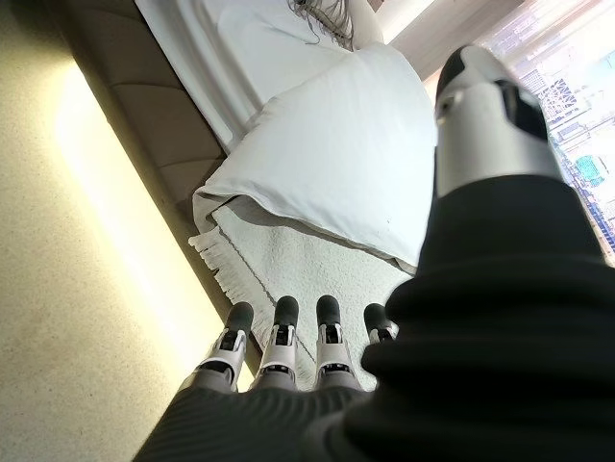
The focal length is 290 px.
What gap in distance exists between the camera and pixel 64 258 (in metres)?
0.576

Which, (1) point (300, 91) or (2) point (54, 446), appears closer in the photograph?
(2) point (54, 446)

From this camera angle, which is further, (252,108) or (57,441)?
(252,108)

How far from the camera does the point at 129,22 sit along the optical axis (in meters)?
0.681

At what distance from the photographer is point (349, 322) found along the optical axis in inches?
21.11

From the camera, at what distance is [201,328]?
68.4 centimetres

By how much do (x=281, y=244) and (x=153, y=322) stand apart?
332 mm

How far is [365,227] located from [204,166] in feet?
1.227

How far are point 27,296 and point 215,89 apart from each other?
0.540 meters

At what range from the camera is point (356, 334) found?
0.533 m

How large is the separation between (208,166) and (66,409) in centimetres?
50.5

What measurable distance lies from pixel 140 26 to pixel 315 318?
2.563 feet

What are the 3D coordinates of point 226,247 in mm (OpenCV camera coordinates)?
(-147, 20, 545)

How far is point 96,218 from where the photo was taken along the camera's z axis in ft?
2.114

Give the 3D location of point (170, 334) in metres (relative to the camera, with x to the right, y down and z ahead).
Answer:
(-0.290, 0.209, 0.638)

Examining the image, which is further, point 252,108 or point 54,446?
point 252,108

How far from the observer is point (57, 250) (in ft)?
1.879

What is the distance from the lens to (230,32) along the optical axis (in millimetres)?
655

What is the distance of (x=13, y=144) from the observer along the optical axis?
0.596 m

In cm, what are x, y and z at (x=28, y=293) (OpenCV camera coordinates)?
(-48.5, 9.7, 51.6)

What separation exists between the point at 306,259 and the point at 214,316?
0.248 m
